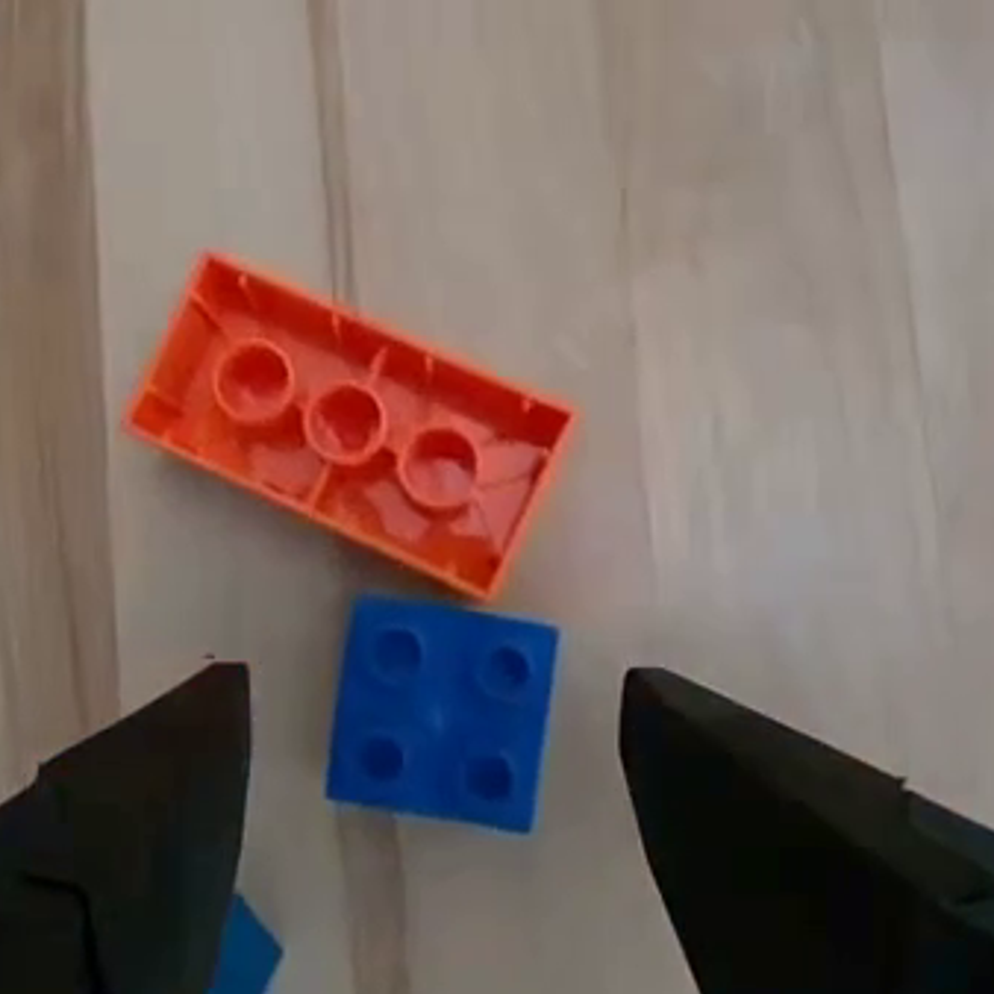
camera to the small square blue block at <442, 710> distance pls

I'd estimate 14.5 cm.

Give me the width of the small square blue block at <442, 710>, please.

Looks like 3.2 cm.

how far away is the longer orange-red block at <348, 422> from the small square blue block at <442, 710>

Best guess: 4.7 cm.

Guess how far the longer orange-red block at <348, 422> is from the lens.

15.1 cm, roughly.

